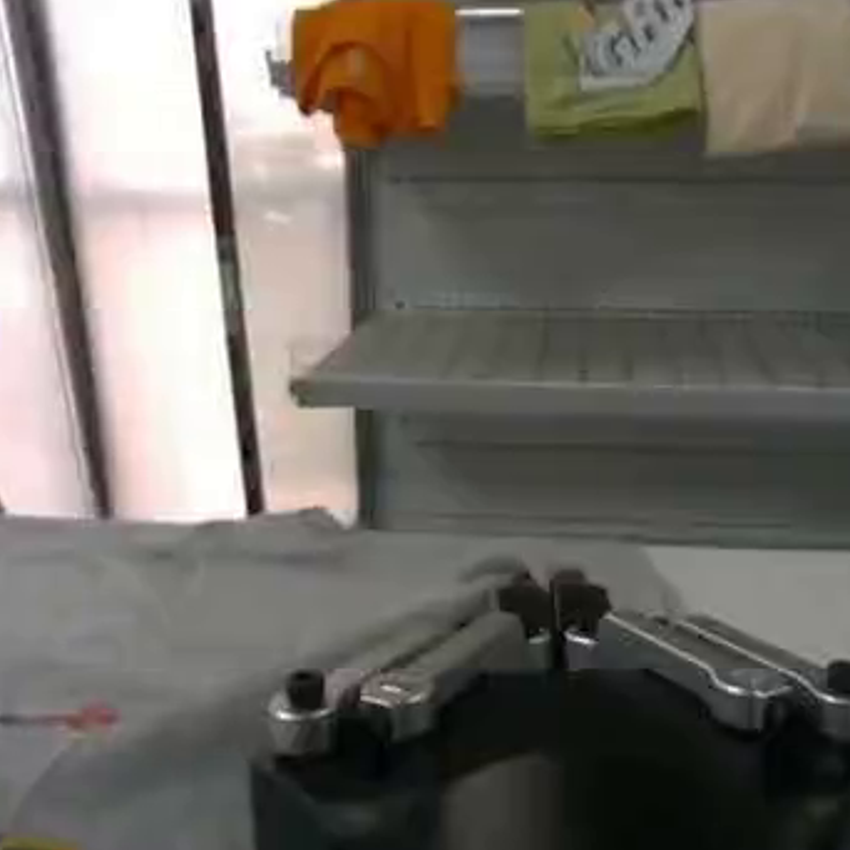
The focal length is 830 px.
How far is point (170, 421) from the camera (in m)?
1.741
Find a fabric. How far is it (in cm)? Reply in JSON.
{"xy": [610, 53], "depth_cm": 87.4}
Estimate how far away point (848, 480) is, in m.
1.343
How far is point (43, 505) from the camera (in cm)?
186.2
